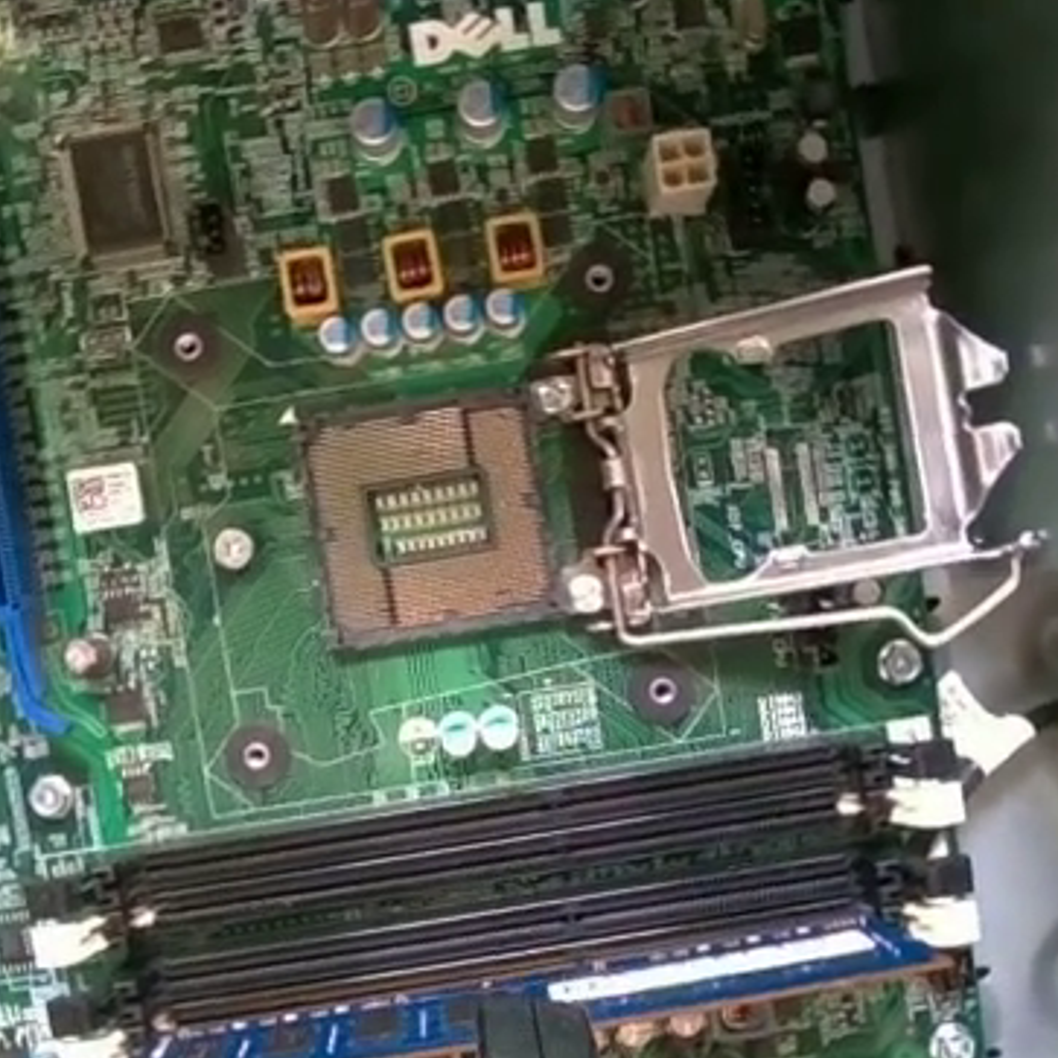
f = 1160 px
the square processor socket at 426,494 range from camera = 8 inches.
